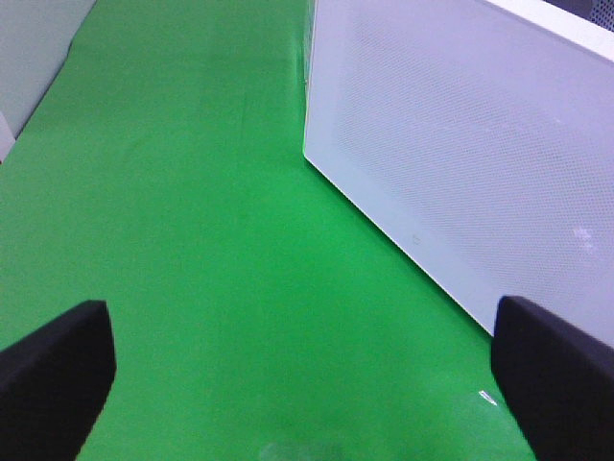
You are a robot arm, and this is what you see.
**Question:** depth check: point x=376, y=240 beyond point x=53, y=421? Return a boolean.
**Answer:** true

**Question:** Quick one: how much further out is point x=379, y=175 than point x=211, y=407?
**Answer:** 5.5 cm

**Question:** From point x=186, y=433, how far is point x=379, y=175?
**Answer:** 25.6 cm

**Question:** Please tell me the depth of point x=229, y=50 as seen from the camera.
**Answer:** 72.0 cm

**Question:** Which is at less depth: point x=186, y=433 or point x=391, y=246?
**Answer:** point x=186, y=433

